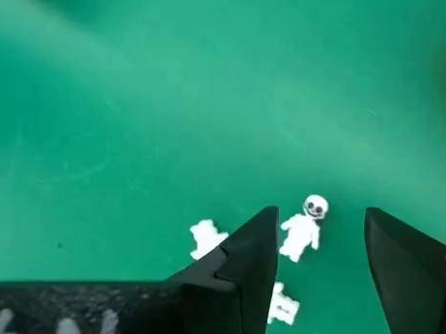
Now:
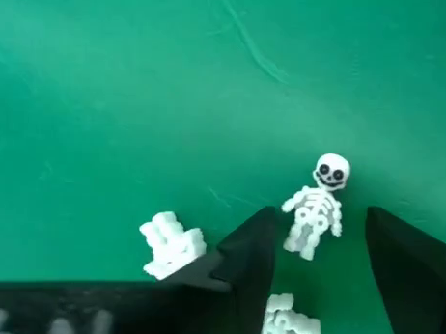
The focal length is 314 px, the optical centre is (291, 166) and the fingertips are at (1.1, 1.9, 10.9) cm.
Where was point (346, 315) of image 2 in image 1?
[322, 302]
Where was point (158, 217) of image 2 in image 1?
[202, 222]
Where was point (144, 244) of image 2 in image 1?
[191, 239]
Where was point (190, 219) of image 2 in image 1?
[223, 225]
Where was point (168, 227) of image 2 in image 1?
[208, 229]
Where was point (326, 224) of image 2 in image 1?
[309, 240]
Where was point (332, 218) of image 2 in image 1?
[313, 236]
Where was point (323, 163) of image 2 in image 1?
[310, 201]
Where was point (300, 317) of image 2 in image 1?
[286, 298]
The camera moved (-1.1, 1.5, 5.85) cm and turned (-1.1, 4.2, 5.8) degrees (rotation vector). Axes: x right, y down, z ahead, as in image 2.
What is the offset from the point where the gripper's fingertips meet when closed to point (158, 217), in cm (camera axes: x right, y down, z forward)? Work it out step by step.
Match in image 1: (202, 222)
Lens distortion: small
With the camera's turn undone = (202, 222) rotated by (1.1, -4.2, -5.8) degrees = (183, 227)
Shift in x = 183 − 158 = 25 px
Pixels from centre = 183 − 291 = -108 px
Depth = (focal length × move right − pixels from centre × move ahead) / shift = (314 × (-1.1) − (-108) × 5.85) / 25 = (-345.4 − (-631.8)) / 25 = 286.4 / 25 = 11.5 cm
Right of the camera = (x − centre x) × depth / focal length = (158 − 291) × 11.5 / 314 = -4.9 cm
Down from the camera = (y − centre y) × depth / focal length = (217 − 166) × 11.5 / 314 = 1.9 cm
Offset = (right, down, depth) − fingertips = (-4.9, 1.9, 11.5) − (1.1, 1.9, 10.9) = (-6.0, 0.0, 0.6) cm
If I closed now, would that point be between the fingertips? no
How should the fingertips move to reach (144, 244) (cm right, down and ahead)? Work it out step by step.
Match in image 1: (191, 239)
Lens distortion: small
With the camera's turn undone = (191, 239) rotated by (1.1, -4.2, -5.8) degrees = (173, 246)
Shift in x = 173 − 144 = 29 px
Pixels from centre = 173 − 291 = -118 px
Depth = (focal length × move right − pixels from centre × move ahead) / shift = (314 × (-1.1) − (-118) × 5.85) / 29 = (-345.4 − (-690.3)) / 29 = 344.9 / 29 = 11.9 cm
Right of the camera = (x − centre x) × depth / focal length = (144 − 291) × 11.9 / 314 = -5.6 cm
Down from the camera = (y − centre y) × depth / focal length = (244 − 166) × 11.9 / 314 = 3.0 cm
Offset = (right, down, depth) − fingertips = (-5.6, 3.0, 11.9) − (1.1, 1.9, 10.9) = (-6.7, 1.1, 1.0) cm
If I closed now, would that point be between the fingertips? no
